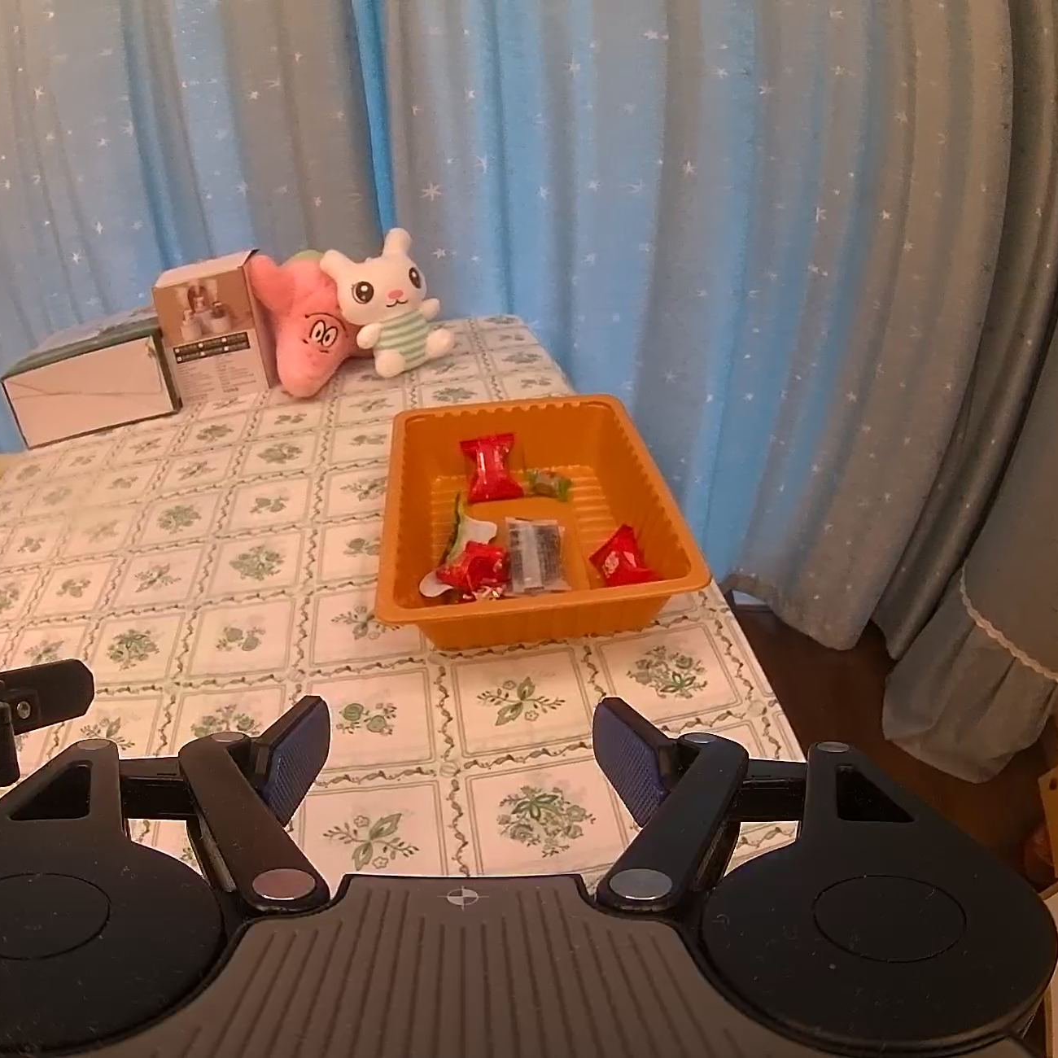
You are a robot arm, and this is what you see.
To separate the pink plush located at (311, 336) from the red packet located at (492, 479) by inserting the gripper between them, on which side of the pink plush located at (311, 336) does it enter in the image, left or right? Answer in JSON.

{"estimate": "right"}

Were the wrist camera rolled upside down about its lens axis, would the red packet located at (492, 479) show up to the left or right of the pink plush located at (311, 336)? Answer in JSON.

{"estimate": "left"}

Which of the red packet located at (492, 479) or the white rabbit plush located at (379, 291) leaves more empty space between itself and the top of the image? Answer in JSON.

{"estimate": "the red packet"}

